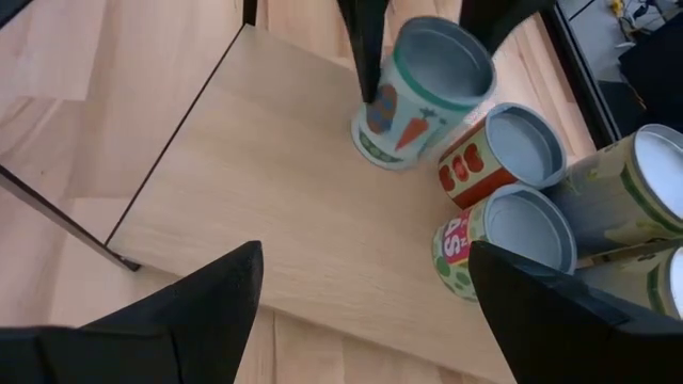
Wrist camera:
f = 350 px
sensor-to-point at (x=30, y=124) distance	244 mm
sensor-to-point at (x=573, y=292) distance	71 mm
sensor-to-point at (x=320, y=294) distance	213 mm
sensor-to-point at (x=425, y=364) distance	254 mm
